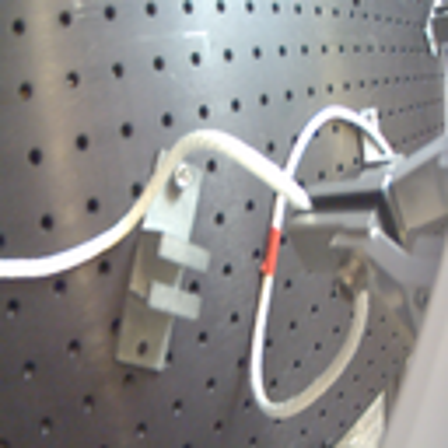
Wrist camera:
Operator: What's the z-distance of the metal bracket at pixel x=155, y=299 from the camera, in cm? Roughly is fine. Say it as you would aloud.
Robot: Seventeen centimetres.
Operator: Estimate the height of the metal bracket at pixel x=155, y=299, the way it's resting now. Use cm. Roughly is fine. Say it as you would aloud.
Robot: Three centimetres.
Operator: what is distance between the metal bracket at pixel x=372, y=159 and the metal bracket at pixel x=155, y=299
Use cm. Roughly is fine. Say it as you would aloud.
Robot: Twenty-three centimetres.
